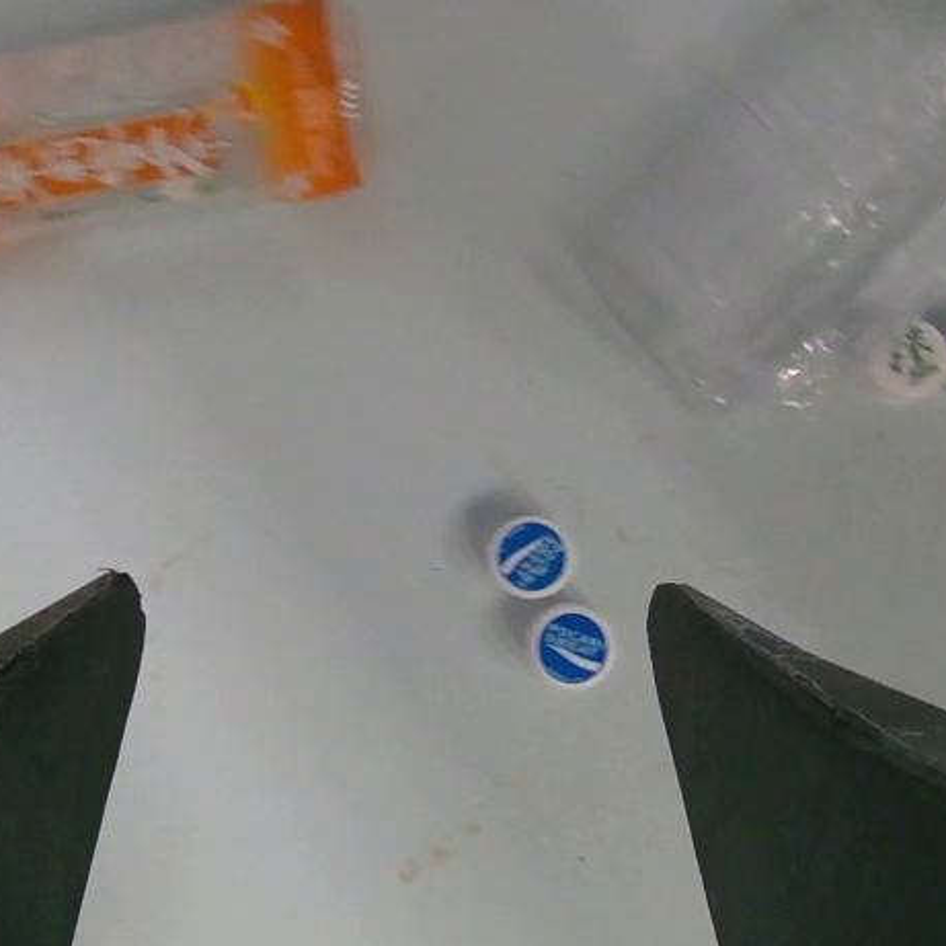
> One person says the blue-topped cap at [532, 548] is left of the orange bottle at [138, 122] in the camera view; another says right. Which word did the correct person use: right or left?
right
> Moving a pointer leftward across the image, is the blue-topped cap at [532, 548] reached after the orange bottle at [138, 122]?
no
